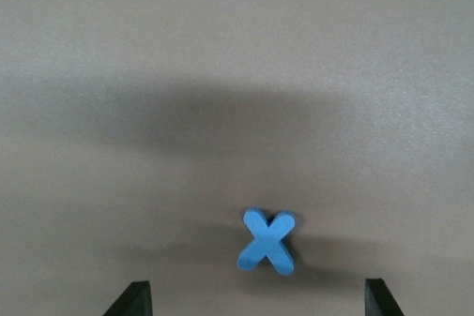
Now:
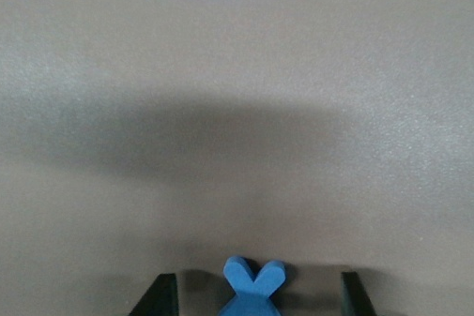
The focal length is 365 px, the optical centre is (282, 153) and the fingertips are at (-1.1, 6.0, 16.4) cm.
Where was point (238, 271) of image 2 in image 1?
[256, 219]
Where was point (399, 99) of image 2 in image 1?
[390, 74]
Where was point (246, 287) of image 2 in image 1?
[262, 232]
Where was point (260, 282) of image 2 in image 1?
[274, 228]
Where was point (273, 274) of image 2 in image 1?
[285, 221]
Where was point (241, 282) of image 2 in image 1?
[258, 228]
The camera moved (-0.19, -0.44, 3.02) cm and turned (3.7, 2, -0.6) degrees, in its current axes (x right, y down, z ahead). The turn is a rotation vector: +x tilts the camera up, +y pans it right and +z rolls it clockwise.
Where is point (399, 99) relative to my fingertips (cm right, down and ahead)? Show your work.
In image 1: (390, 74)
Lens distortion: small
Without the rotation = (390, 74) rotated by (-3.7, -2, 0.6) degrees = (376, 100)
Disparity in x = 376 − 399 = -23 px
Pixels from centre = 376 − 282 = 94 px
Depth = (focal length × move right − pixels from centre × move ahead) ÷ disparity = (365 × (-0.19) − 94 × 3.02) ÷ (-23) = (-69.35 − 283.88) ÷ (-23) = -353.23 ÷ (-23) = 15.4 cm
Right of the camera = (x − centre x) × depth ÷ focal length = (399 − 282) × 15.4 ÷ 365 = 4.9 cm
Down from the camera = (y − centre y) × depth ÷ focal length = (99 − 153) × 15.4 ÷ 365 = -2.3 cm
Offset = (right, down, depth) − fingertips = (4.9, -2.3, 15.4) − (-1.1, 6.0, 16.4) = (6.0, -8.3, -1.0) cm
Is that point where the fingertips would close? no
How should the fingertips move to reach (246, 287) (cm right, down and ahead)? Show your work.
In image 1: (262, 232)
Lens distortion: small
Without the rotation = (262, 232) rotated by (-3.7, -2, 0.6) degrees = (248, 257)
Disparity in y = 257 − 287 = -30 px
Pixels from centre = 257 − 153 = 104 px
Depth = (focal length × move down − pixels from centre × move ahead) ÷ disparity = (365 × (-0.44) − 104 × 3.02) ÷ (-30) = (-160.6 − 314.08) ÷ (-30) = -474.68 ÷ (-30) = 15.8 cm
Right of the camera = (x − centre x) × depth ÷ focal length = (246 − 282) × 15.8 ÷ 365 = -1.6 cm
Down from the camera = (y − centre y) × depth ÷ focal length = (287 − 153) × 15.8 ÷ 365 = 5.8 cm
Offset = (right, down, depth) − fingertips = (-1.6, 5.8, 15.8) − (-1.1, 6.0, 16.4) = (-0.5, -0.2, -0.6) cm
Is that point where the fingertips would close? yes
